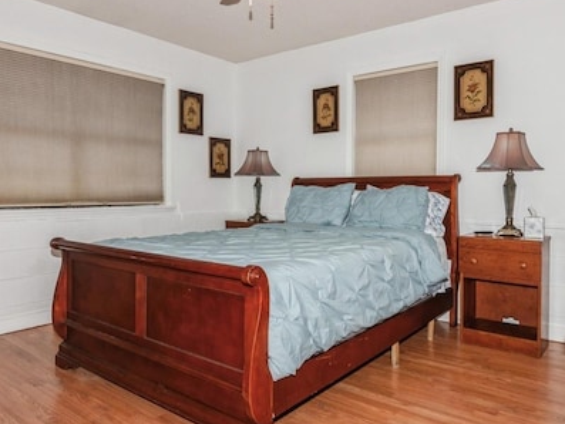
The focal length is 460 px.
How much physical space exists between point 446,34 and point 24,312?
4098 millimetres

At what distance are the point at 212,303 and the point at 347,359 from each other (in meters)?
0.79

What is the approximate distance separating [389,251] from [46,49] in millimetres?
3175

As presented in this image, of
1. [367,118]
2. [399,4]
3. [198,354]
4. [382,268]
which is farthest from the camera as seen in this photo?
[367,118]

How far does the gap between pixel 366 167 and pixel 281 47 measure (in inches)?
63.1

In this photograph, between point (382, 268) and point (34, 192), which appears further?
point (34, 192)

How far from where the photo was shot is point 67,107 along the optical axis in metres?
4.00

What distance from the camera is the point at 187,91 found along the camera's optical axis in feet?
15.9

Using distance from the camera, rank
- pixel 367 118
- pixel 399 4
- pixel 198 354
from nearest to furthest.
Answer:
1. pixel 198 354
2. pixel 399 4
3. pixel 367 118

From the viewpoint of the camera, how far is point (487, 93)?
137 inches

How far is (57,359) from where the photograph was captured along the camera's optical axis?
2.99 m

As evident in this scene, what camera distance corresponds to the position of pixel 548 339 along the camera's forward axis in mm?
3262

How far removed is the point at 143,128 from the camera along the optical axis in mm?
4550

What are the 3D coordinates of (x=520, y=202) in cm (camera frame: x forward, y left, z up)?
(340, -184, 7)

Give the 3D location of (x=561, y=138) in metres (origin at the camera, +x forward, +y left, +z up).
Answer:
(3.20, -2.06, 0.54)

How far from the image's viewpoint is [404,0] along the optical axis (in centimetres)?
346

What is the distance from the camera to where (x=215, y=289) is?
1985 millimetres

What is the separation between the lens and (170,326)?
2229 millimetres

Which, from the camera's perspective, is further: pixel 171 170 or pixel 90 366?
pixel 171 170

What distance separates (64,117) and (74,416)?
257 centimetres

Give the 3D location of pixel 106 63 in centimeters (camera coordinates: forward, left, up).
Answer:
(420, 158, 135)

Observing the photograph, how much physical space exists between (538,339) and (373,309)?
1330 mm

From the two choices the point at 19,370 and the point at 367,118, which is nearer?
the point at 19,370
